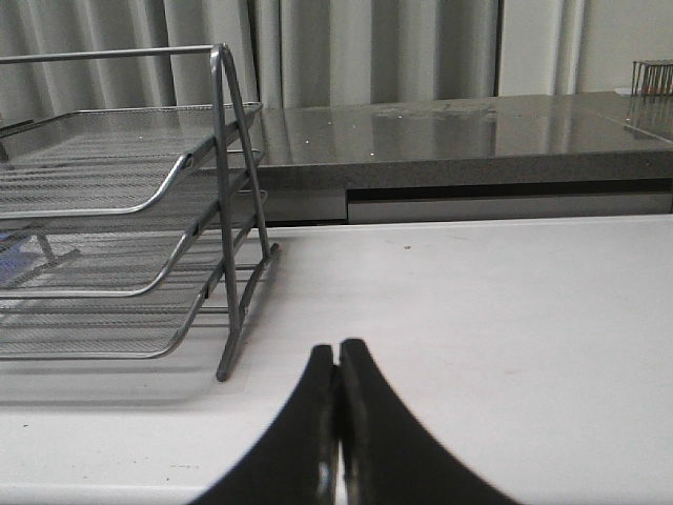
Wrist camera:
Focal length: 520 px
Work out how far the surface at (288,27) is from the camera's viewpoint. Roughly 124.3 centimeters.
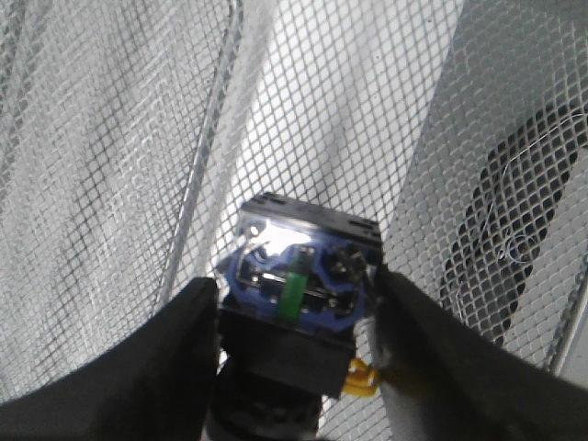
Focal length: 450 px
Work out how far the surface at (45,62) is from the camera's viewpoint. Roughly 23.7 centimeters.
